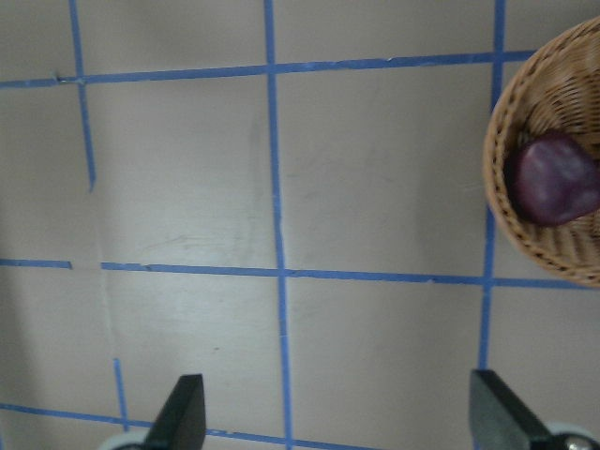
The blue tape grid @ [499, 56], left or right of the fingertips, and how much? Approximately 18.4 cm to the right.
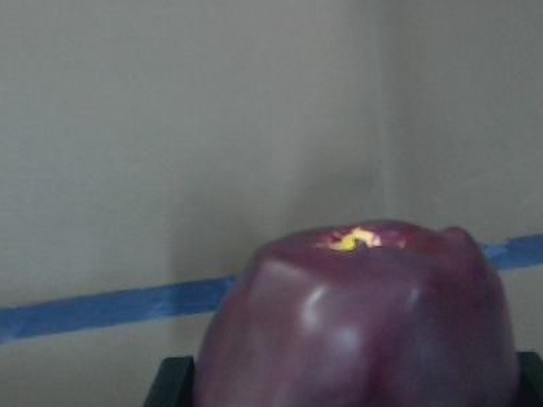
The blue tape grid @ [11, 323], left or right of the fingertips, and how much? Approximately 9.5 cm to the left.
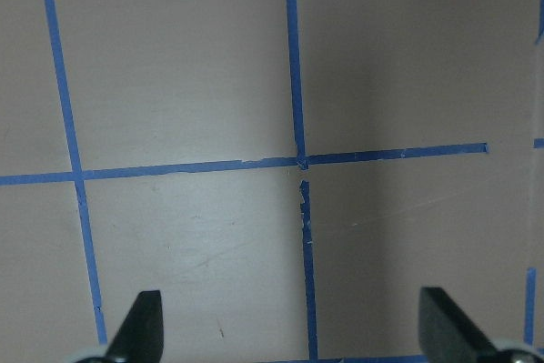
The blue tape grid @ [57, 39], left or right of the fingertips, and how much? Approximately 21.4 cm to the left.
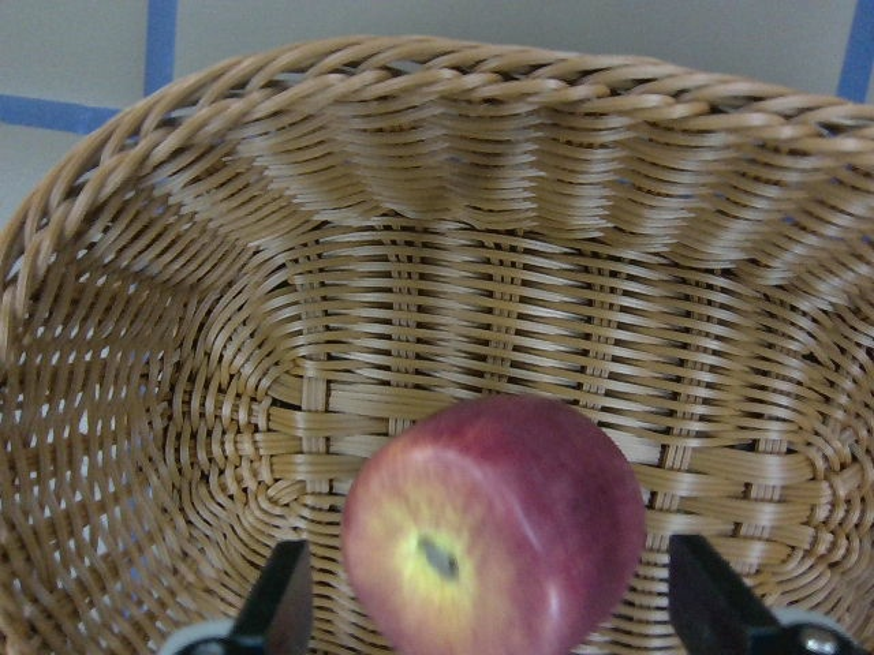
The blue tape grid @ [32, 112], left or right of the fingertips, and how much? Approximately 15.5 cm to the left.
